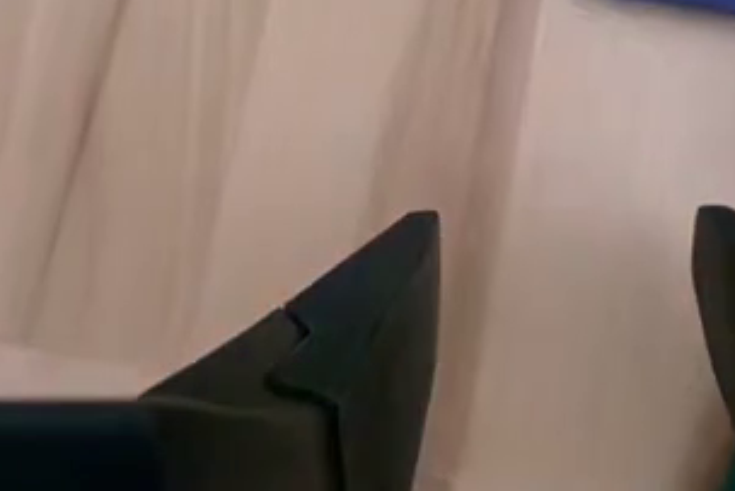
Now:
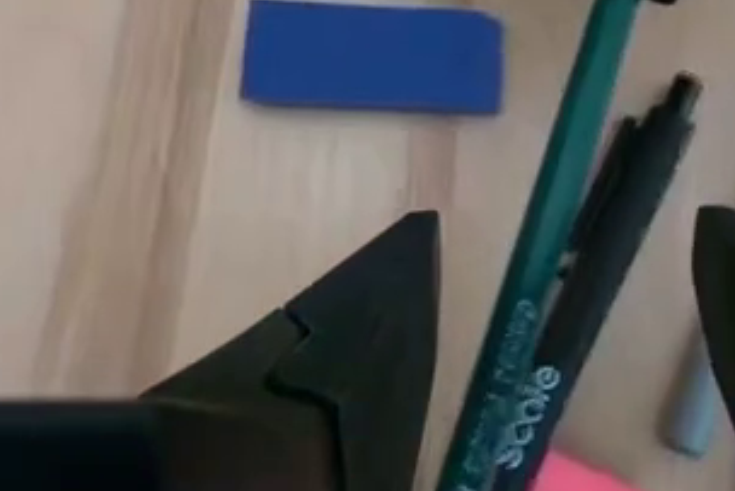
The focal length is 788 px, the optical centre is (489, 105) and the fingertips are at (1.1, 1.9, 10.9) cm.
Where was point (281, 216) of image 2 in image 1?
[614, 119]
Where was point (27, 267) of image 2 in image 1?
[348, 149]
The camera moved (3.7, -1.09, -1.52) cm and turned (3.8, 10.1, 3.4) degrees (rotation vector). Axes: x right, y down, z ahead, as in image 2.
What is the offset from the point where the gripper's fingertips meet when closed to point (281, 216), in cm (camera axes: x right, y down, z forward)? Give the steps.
Same point in image 1: (614, 119)
Lens distortion: small
Corrected for the turn = (614, 119) rotated by (-3.8, -10.1, -3.4) degrees = (476, 168)
Disparity in x = 476 - 281 = 195 px
Pixels from centre = 476 - 489 = -13 px
Depth = (focal length * move right - pixels from centre * move ahead) / disparity = (788 * 3.7 - (-13) * (-1.52)) / 195 = (2915.6 - 19.76) / 195 = 2895.84 / 195 = 14.9 cm
Right of the camera = (x - centre x) * depth / focal length = (281 - 489) * 14.9 / 788 = -3.9 cm
Down from the camera = (y - centre y) * depth / focal length = (216 - 105) * 14.9 / 788 = 2.1 cm
Offset = (right, down, depth) - fingertips = (-3.9, 2.1, 14.9) - (1.1, 1.9, 10.9) = (-5.0, 0.2, 4.0) cm
If I closed now, would that point be between the fingertips? no
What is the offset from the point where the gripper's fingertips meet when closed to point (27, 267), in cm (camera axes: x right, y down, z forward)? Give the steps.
Same point in image 1: (348, 149)
Lens distortion: small
Corrected for the turn = (348, 149) rotated by (-3.8, -10.1, -3.4) degrees = (202, 218)
Disparity in x = 202 - 27 = 175 px
Pixels from centre = 202 - 489 = -287 px
Depth = (focal length * move right - pixels from centre * move ahead) / disparity = (788 * 3.7 - (-287) * (-1.52)) / 175 = (2915.6 - 436.24) / 175 = 2479.36 / 175 = 14.2 cm
Right of the camera = (x - centre x) * depth / focal length = (27 - 489) * 14.2 / 788 = -8.3 cm
Down from the camera = (y - centre y) * depth / focal length = (267 - 105) * 14.2 / 788 = 2.9 cm
Offset = (right, down, depth) - fingertips = (-8.3, 2.9, 14.2) - (1.1, 1.9, 10.9) = (-9.4, 1.0, 3.3) cm
If I closed now, would that point be between the fingertips? no
